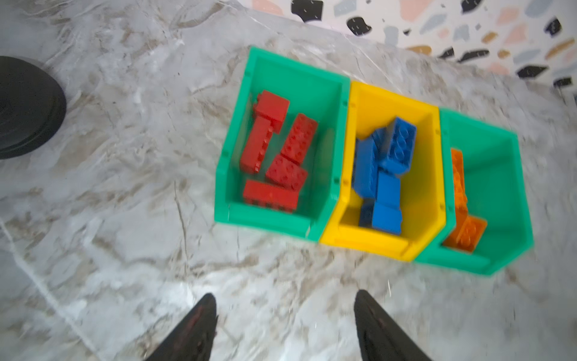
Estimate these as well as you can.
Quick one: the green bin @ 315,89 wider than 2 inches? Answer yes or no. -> yes
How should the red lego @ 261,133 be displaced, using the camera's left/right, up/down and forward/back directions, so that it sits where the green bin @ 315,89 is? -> 2.7 inches right, then 2.0 inches up, then 0.0 inches back
